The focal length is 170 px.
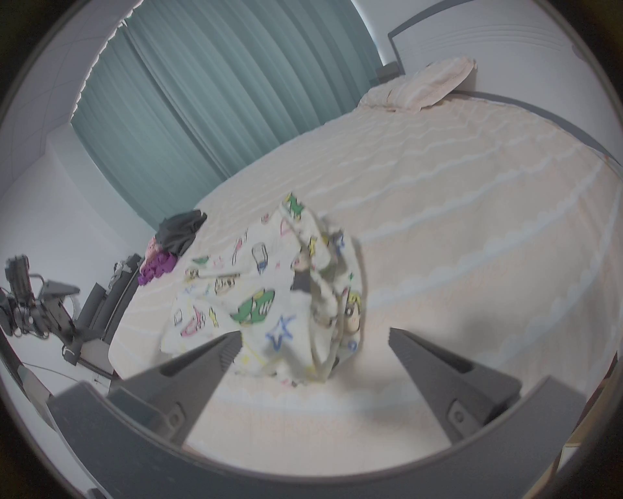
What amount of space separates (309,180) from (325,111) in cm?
128.3

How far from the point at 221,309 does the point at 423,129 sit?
1.731 ft

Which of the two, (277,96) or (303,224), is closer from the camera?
(303,224)

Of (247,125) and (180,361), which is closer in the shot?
(180,361)

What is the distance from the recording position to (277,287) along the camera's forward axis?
14.5cm

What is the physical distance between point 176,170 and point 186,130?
0.466 metres

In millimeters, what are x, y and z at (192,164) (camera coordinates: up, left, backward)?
(875, 1212, -1385)

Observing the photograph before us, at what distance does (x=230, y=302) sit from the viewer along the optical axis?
0.550 ft

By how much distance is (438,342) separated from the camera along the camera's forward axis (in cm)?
9.0

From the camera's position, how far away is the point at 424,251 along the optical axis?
13.9cm

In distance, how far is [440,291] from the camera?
4.37 inches

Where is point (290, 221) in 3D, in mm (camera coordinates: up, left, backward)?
(31, 22, -180)

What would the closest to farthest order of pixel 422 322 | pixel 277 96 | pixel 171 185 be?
pixel 422 322, pixel 277 96, pixel 171 185

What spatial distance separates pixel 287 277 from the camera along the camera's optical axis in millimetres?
152

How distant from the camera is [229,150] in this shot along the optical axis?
1.345 metres

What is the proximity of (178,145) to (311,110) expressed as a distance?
131.7 centimetres

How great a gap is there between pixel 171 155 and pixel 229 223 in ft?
5.598

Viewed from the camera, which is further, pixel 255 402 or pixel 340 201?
pixel 340 201

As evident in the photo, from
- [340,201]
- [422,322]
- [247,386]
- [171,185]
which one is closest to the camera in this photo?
[422,322]

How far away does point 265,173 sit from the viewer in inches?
26.42

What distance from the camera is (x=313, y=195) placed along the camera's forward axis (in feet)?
1.021

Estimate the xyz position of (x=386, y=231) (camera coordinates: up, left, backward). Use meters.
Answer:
(0.022, -0.084, -0.178)

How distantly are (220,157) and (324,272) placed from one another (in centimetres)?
177.1
